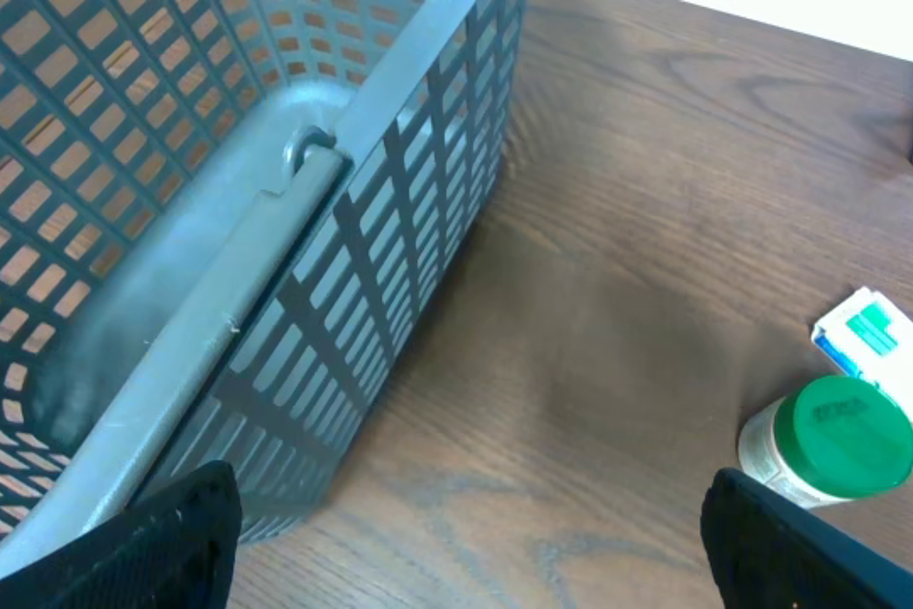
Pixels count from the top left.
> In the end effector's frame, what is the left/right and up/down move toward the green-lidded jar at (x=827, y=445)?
Right 194 mm, down 127 mm
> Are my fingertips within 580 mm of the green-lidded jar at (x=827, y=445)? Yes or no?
Yes
